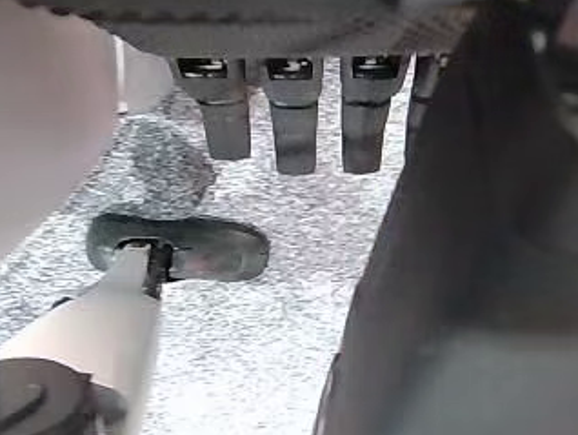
Question: Find the distance between pixel (357, 412) and the camera. Use cm. Number only.
Answer: 6.4

Question: Find the distance between pixel (209, 312) and the camera. Use cm. Number only.
Answer: 66.1

Question: Find the distance between pixel (206, 404) and the camera. Use cm. Number only.
Answer: 70.9

Question: Find the distance between pixel (55, 293) and the camera. Use cm. Number only.
Answer: 62.6

Question: Find the distance between pixel (142, 181) and the camera. Use cm. Number only.
Answer: 59.2

Question: Find the distance between pixel (289, 359) and the camera. Use cm. Number only.
Answer: 68.9

Question: Give me the depth of pixel (389, 82). Use cm. Number only.
Answer: 13.8

Question: For the log: distance between pixel (389, 82) and pixel (209, 312)? Use cm. Number only.
Answer: 55.6

